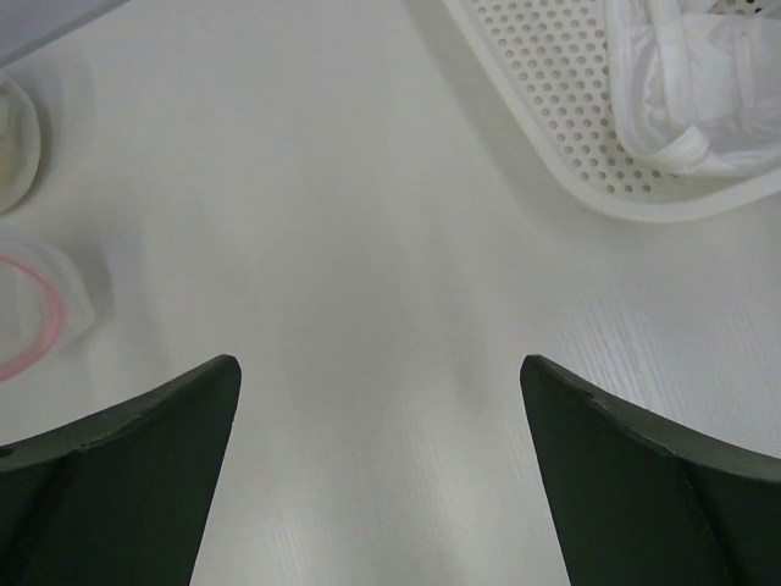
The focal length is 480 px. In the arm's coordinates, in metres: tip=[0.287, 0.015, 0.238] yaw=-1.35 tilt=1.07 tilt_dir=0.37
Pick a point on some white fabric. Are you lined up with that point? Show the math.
White fabric: pixel (696, 73)
Spot straight below the gripper: (461, 375)
Offset right in the image ≈ 0.170 m
Offset up in the image ≈ 0.206 m
Image right, in the arm's axes = (cos(yaw), sin(yaw)) = (cos(-1.35), sin(-1.35)) = (0.219, -0.976)
Image up, in the arm's axes = (-sin(yaw), cos(yaw)) = (0.976, 0.219)
Move = offset right × image right + offset up × image up = 0.170 × (0.219, -0.976) + 0.206 × (0.976, 0.219) = (0.238, -0.121) m
Target = tip + move = (0.287, 0.015) + (0.238, -0.121) = (0.525, -0.106) m
Distance to move = √(0.238² + (-0.121)²) = 0.267 m
Lined up (within 0.02 m)? 0.267 ≥ 0.02, so no
